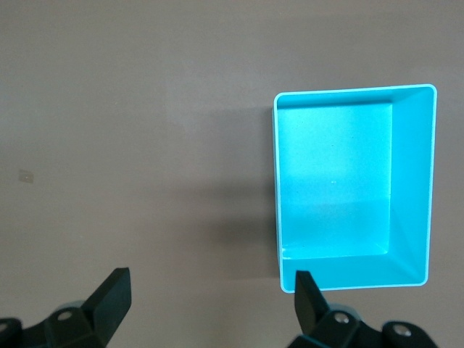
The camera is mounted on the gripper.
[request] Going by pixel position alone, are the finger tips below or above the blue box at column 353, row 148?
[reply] below
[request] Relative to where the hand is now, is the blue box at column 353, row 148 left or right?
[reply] right
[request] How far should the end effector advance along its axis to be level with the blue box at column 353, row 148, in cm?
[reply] approx. 36 cm
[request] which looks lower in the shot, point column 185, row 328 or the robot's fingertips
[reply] point column 185, row 328
